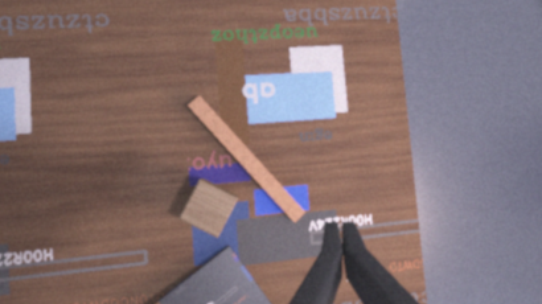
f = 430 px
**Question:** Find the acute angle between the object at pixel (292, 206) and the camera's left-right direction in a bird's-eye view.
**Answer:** ~48 deg

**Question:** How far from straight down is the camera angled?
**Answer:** ~4 deg

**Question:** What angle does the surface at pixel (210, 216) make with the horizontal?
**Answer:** ~0 deg

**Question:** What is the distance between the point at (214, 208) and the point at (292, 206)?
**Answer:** ~80 mm

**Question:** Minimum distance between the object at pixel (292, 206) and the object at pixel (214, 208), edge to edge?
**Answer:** ~24 mm

